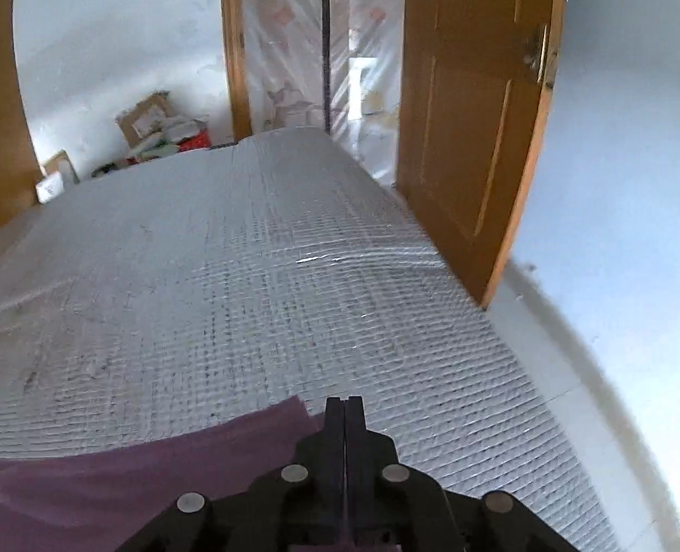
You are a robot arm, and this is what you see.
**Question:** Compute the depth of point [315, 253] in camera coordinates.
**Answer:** 23.4 centimetres

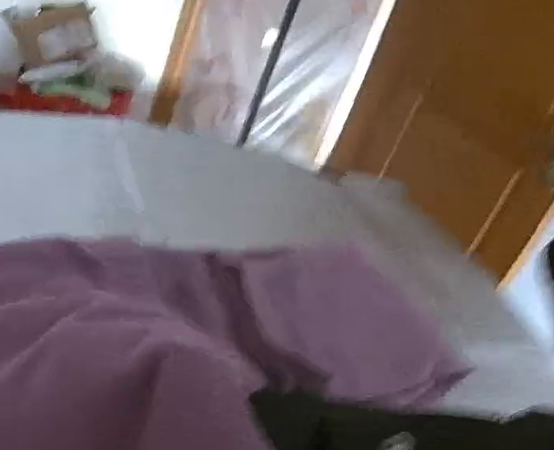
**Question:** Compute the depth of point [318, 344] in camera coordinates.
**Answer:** 28.5 centimetres

